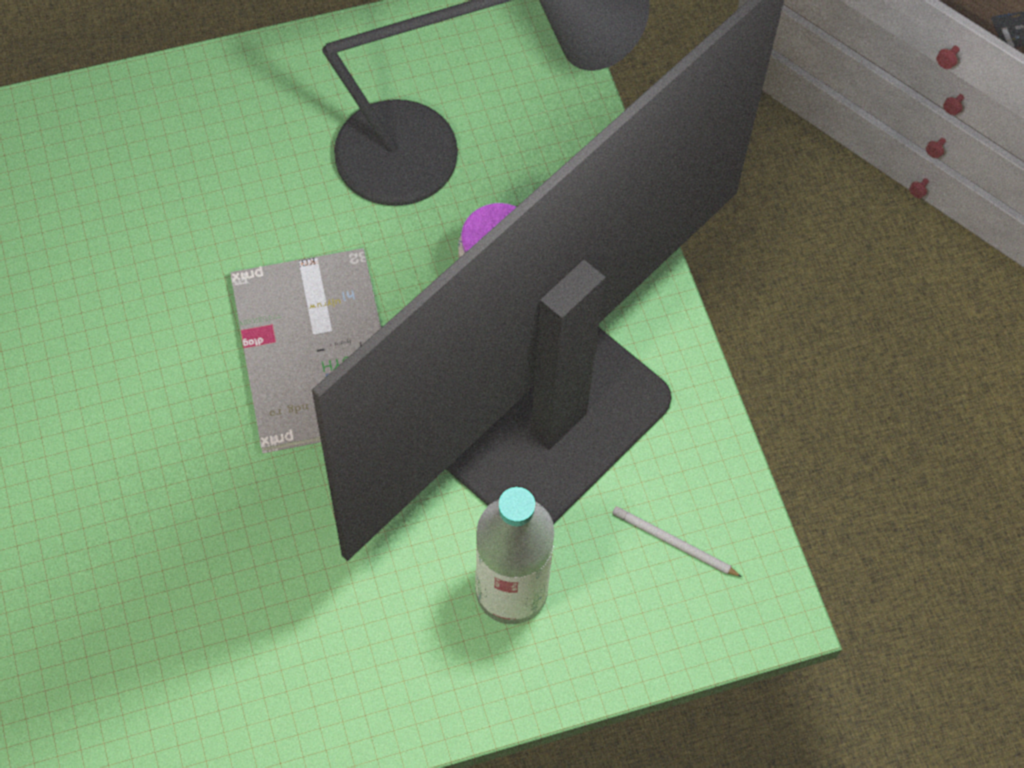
Checking: how far is the pen at (674, 541) from the monitor at (545, 310), in m?
Answer:
0.31 meters.
Does the book at (300, 336) fall at a range of less than 1 meter from the camera?
Answer:
No.
What is the depth value of the pen at (674, 541), in m?
Answer:
1.70 meters.
How much farther into the scene does the surface at (506, 417) lie than the monitor at (545, 310), in m?
Answer:
0.24 meters.
Guess how far the surface at (296, 330) is from the lens. (Unit: m)
Answer:
1.79 meters.
closer one? the surface at (630, 706) / the surface at (469, 309)
Answer:
The surface at (469, 309).
From the camera's viewpoint, is the surface at (605, 326) closer in than the surface at (757, 78)?
Answer:
No.
depth of the bottle at (513, 557)
(Unit: m)
Answer:
1.53 meters.
